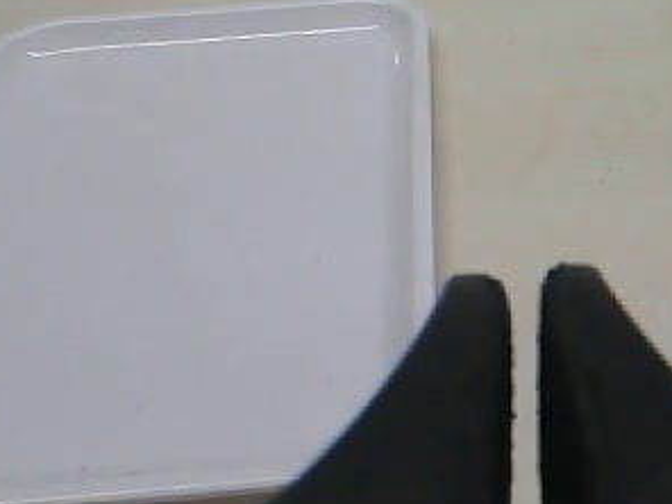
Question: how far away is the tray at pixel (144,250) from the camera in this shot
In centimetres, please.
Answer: approximately 42.8 centimeters

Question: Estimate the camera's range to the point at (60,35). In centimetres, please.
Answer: approximately 54.1 centimeters

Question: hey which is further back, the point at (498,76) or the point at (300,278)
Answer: the point at (498,76)

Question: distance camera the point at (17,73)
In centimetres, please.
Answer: approximately 52.8 centimeters

